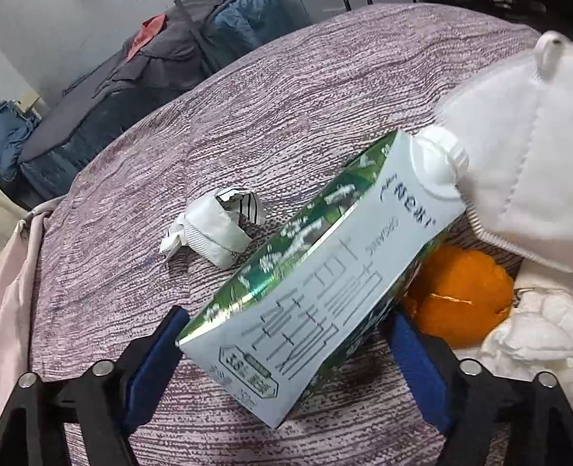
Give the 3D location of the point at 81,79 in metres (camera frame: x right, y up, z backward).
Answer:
(-1.362, 1.009, -1.420)

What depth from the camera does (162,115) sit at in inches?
11.32

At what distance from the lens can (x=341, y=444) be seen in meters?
0.101

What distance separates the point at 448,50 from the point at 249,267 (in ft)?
0.665

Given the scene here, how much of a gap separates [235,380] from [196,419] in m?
0.068

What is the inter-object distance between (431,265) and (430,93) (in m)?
0.112

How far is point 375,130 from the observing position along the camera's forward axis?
6.44 inches

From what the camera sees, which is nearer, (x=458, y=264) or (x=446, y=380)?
(x=446, y=380)

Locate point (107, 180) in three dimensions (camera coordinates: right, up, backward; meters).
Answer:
(-0.213, 0.062, -0.303)

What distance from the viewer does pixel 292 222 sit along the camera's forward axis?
0.334 ft

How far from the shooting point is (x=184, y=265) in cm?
17.8

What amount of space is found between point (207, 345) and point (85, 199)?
343 mm

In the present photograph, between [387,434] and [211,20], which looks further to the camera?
[211,20]

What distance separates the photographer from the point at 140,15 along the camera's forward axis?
102.7cm

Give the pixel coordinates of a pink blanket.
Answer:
(3, 292)

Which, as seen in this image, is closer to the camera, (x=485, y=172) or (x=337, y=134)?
(x=485, y=172)

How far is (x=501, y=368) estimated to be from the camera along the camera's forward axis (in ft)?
0.295

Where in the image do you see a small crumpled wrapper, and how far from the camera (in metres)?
[216, 224], 0.130 metres

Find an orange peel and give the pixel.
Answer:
(458, 297)

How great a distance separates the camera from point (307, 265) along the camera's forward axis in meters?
0.092
